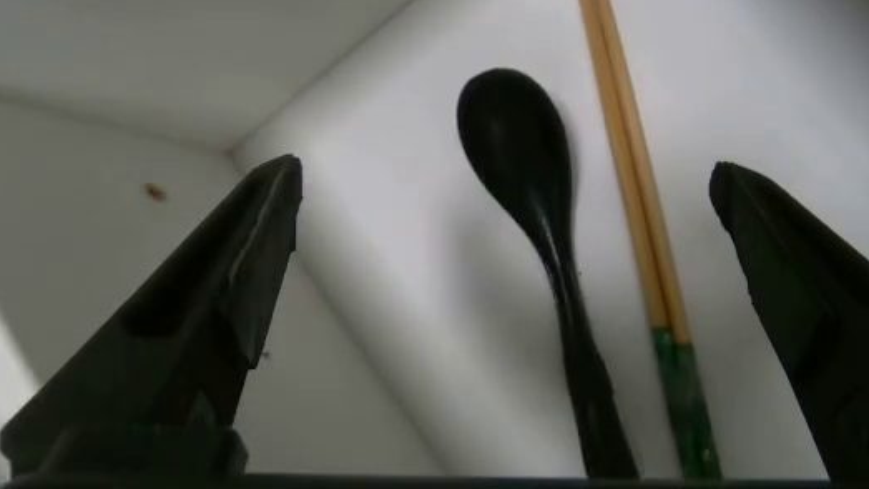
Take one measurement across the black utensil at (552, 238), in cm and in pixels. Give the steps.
Real span ~ 13.5 cm
Edge pixels: (488, 70), (612, 397)
Apparent span = sqrt((612 - 488)**2 + (397 - 70)**2) = 350 px
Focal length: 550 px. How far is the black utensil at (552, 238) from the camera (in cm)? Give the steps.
Depth = focal length * real span / apparent span = 550 * 13.5 / 350 = 21.2 cm
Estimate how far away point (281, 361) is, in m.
0.180
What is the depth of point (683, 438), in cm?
20.1
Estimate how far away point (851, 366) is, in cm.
7.7
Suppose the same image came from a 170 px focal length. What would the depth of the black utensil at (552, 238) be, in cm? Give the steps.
Depth = focal length * real span / apparent span = 170 * 13.5 / 350 = 6.6 cm
